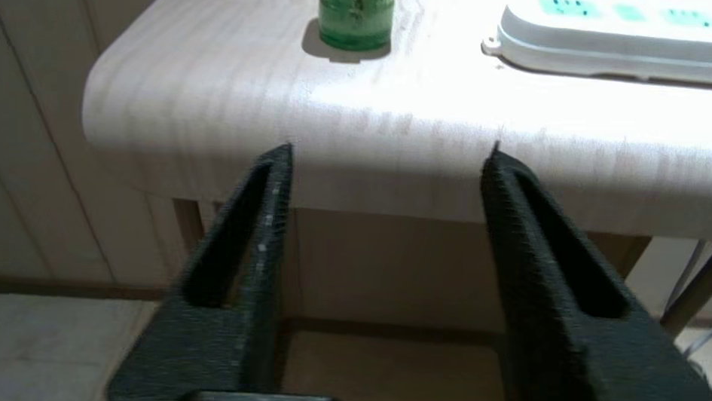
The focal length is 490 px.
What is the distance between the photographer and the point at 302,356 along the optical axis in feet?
3.036

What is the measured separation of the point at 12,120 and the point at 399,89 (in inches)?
29.86

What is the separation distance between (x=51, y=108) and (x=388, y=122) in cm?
69.1

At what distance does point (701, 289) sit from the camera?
16.08 inches

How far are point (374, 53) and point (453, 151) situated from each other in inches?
3.17

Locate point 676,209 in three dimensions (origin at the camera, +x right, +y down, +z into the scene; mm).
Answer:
(169, 5, 260)

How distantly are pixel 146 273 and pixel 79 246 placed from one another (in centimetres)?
14.0

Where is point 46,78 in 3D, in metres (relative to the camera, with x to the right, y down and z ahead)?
(-0.452, -0.179, 0.696)

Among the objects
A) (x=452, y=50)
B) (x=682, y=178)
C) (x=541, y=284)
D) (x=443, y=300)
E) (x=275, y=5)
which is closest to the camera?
(x=541, y=284)

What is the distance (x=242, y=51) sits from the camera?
0.283 meters

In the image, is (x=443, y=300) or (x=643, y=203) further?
(x=443, y=300)

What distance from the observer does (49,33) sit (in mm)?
646

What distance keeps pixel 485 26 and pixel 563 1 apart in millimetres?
54

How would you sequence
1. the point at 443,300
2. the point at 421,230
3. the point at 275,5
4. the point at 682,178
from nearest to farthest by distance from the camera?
the point at 682,178 < the point at 275,5 < the point at 421,230 < the point at 443,300

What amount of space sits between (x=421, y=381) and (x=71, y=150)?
0.729 m

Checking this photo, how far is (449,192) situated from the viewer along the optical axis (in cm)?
26.1

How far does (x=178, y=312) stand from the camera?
7.1 cm

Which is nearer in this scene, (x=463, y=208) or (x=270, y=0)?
(x=463, y=208)

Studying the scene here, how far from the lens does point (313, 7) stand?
1.088ft

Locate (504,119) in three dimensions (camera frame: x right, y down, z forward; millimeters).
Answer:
(76, -41, 249)

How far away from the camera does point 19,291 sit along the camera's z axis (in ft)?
3.488

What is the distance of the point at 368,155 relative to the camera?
0.828 ft
